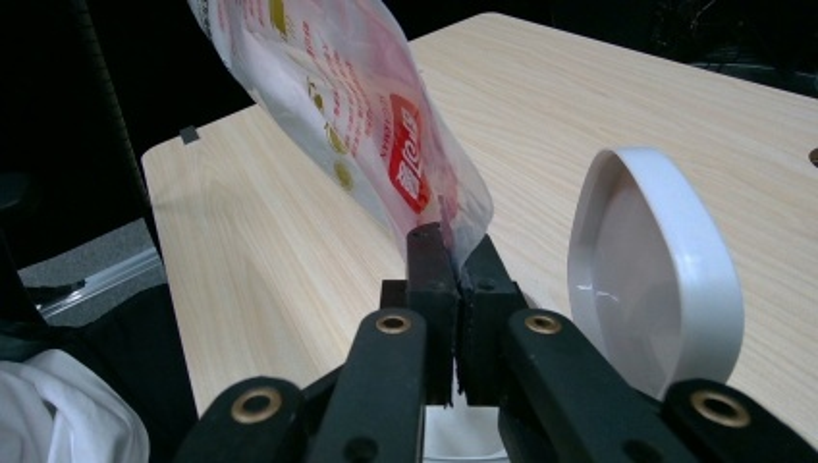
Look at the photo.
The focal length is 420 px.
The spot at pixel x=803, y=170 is 0 mm above the work surface.
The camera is 253 mm above the work surface.
